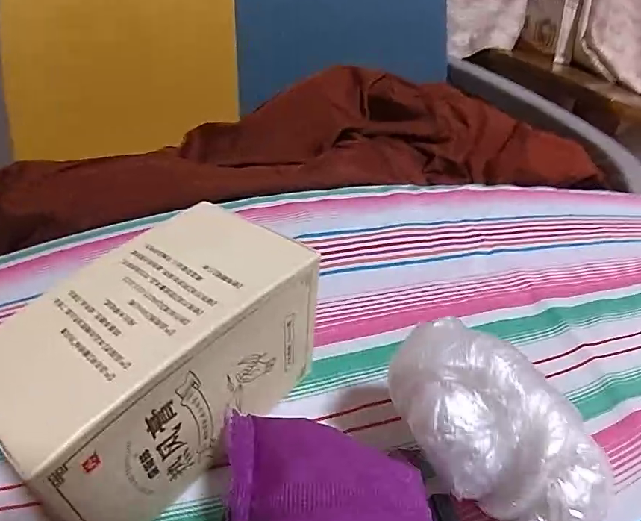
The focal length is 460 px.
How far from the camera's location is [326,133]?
15.06 inches

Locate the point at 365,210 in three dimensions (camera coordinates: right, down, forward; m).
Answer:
(0.025, -0.029, 0.256)

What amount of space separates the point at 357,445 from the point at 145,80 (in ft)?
2.307

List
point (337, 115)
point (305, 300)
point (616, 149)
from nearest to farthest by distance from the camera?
point (305, 300) → point (337, 115) → point (616, 149)

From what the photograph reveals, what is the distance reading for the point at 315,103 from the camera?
403 millimetres

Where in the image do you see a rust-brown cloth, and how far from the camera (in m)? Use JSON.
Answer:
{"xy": [269, 153], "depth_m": 0.358}

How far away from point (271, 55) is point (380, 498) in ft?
2.385

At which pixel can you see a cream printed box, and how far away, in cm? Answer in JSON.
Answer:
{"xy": [150, 371], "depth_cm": 9.1}

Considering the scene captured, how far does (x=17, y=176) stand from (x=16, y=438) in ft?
0.745

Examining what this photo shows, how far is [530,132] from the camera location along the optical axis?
491mm

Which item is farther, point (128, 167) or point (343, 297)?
point (128, 167)

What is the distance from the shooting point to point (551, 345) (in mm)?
175

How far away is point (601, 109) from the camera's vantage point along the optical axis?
687 millimetres

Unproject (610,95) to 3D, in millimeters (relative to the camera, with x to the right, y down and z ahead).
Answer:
(527, -354, 708)

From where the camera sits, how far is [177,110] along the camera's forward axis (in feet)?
2.257

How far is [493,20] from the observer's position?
91.5cm

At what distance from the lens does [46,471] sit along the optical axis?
0.071m

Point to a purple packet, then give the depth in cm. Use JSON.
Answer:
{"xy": [319, 495], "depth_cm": 8.7}

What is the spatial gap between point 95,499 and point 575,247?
0.874 feet

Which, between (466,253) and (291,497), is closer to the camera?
(291,497)
